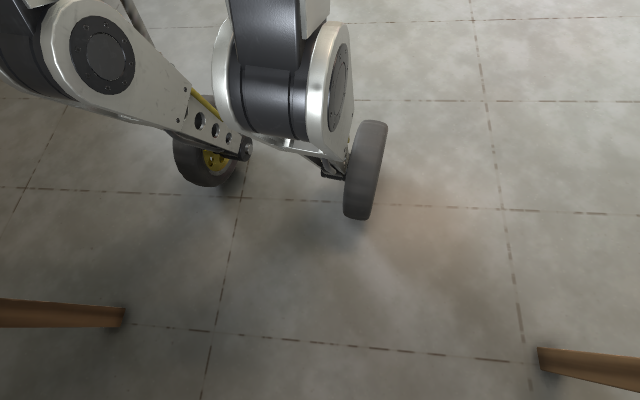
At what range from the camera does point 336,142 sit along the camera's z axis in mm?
303

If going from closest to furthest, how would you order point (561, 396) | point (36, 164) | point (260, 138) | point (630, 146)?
1. point (260, 138)
2. point (561, 396)
3. point (630, 146)
4. point (36, 164)

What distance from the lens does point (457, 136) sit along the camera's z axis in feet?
2.50

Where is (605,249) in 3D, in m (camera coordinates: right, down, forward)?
(0.598, 0.104, 0.625)

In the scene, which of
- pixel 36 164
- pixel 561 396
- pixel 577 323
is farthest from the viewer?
pixel 36 164

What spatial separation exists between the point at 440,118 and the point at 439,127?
2.9 centimetres

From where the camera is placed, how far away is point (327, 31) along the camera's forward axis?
0.21m

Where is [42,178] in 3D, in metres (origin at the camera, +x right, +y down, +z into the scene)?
(-0.770, -0.060, 0.829)

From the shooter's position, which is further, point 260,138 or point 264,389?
point 264,389

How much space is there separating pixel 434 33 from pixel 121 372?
118.4cm

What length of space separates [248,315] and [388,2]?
102.8 centimetres

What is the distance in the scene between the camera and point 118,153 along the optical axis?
0.84 metres

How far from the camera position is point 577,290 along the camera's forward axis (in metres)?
0.60

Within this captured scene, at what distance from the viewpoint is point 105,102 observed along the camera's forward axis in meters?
0.31

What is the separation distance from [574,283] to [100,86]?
84.5 cm

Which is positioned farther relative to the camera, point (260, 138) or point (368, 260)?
point (368, 260)

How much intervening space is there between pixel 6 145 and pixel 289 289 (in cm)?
96.6

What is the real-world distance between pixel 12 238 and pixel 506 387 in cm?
117.5

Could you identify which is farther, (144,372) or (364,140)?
(144,372)

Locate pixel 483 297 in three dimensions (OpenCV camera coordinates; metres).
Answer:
(0.334, 0.199, 0.611)

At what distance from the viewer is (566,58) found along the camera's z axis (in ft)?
2.71

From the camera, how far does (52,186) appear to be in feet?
2.67

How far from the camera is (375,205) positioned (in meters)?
0.71
